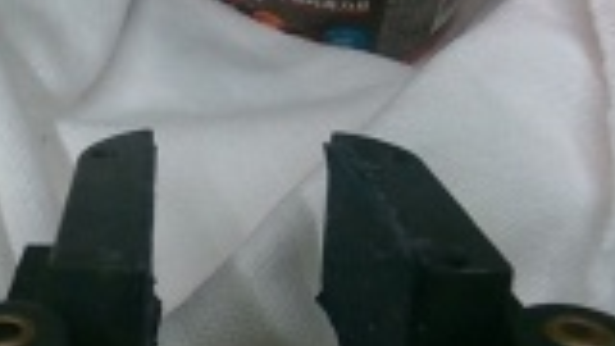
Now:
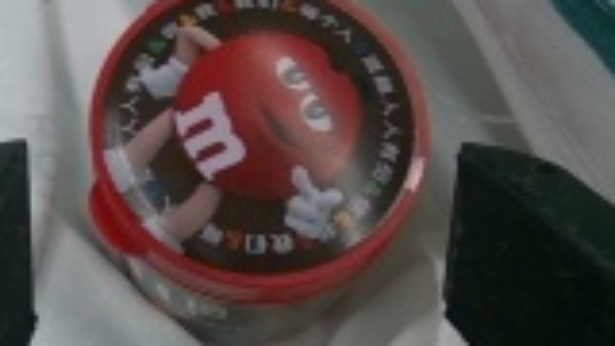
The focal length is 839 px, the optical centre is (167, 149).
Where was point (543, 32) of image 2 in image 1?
out of view
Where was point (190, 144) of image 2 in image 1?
out of view
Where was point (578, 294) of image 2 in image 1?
on the gripper
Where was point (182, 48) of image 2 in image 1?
out of view
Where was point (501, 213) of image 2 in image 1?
on the gripper
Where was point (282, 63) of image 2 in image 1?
out of view
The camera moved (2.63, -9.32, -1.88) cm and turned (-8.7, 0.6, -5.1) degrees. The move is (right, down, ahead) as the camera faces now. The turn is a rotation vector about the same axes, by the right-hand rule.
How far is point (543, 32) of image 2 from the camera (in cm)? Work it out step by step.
Match in image 1: out of view, so can't triangulate
Depth ≈ 14.6 cm
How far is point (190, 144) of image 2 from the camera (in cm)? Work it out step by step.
Match in image 1: out of view, so can't triangulate
Depth ≈ 15.5 cm
